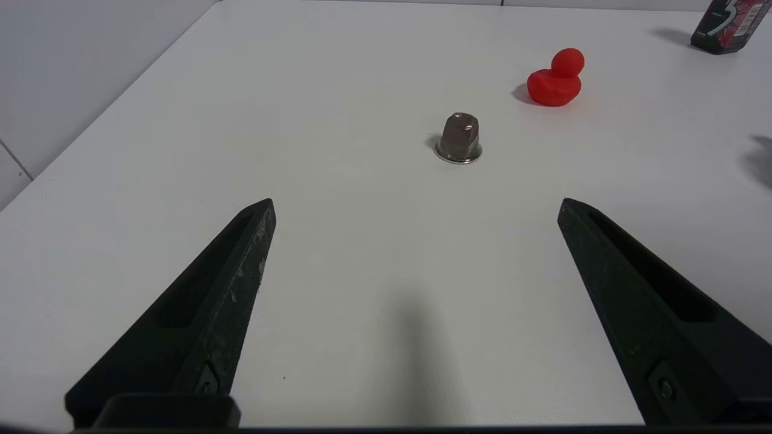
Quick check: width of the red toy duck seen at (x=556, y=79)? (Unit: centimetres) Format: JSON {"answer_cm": 3.8}
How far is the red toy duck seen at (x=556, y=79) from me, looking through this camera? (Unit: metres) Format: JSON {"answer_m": 0.389}
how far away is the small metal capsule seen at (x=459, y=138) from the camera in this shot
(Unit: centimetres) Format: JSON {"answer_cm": 32.2}
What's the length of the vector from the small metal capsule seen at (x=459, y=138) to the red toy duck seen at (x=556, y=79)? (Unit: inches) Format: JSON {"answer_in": 5.8}
